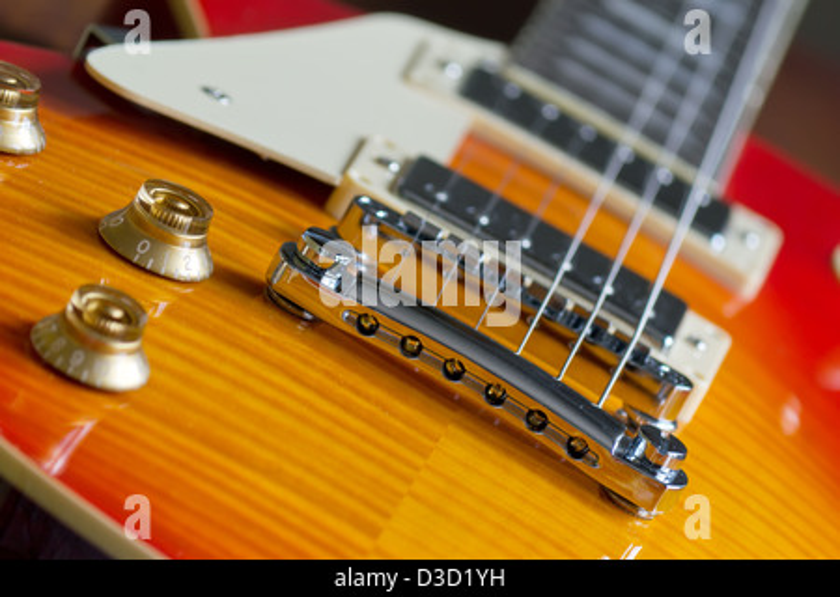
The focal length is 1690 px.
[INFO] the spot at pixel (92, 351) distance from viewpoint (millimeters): 326
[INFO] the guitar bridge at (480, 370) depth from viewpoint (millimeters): 373
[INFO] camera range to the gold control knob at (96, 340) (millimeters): 323
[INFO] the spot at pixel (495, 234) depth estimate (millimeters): 441
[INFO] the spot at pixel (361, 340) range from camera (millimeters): 380
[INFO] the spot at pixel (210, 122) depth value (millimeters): 424
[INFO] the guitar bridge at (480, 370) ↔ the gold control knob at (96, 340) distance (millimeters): 90
